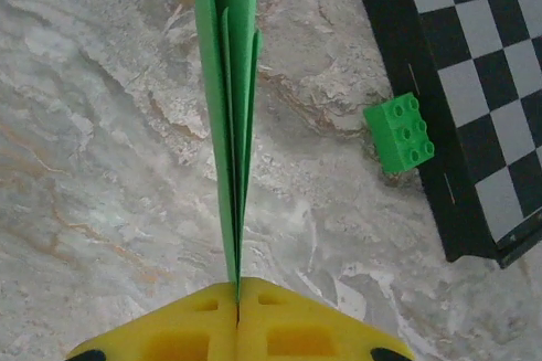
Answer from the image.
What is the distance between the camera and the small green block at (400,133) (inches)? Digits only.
11.2
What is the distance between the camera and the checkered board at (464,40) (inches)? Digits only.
11.8
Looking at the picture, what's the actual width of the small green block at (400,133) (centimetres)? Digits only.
3.7
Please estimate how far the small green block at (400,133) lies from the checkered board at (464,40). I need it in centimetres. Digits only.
8.4
